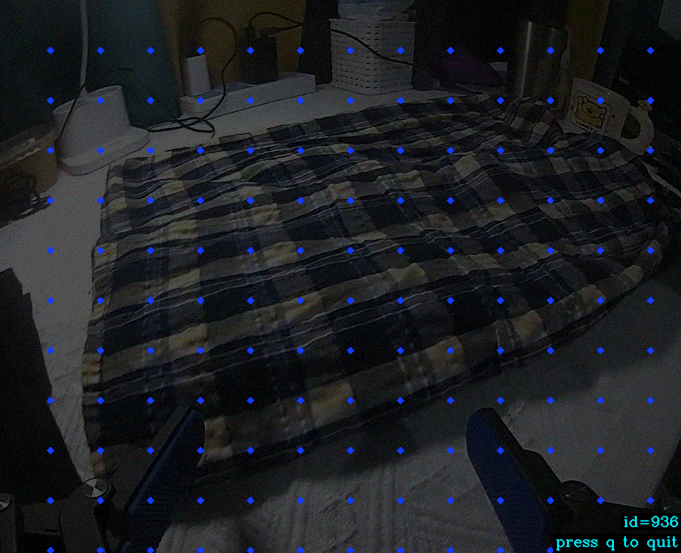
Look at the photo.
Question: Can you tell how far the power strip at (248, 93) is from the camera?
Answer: ~44.9 centimeters

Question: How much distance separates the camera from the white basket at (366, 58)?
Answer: ~46.4 centimeters

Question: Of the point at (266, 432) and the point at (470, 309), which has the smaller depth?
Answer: the point at (266, 432)

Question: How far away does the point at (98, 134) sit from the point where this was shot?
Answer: ~35.0 centimeters

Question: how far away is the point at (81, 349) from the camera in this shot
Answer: ~16.1 centimeters

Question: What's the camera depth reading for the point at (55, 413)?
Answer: ~13.1 centimeters

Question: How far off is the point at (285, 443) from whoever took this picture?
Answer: ~12.6 centimeters

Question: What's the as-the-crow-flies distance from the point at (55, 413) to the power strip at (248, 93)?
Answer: ~44.4 centimeters

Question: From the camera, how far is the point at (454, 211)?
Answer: ~22.5 centimeters

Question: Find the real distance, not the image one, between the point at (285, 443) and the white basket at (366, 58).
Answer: ~50.4 centimeters

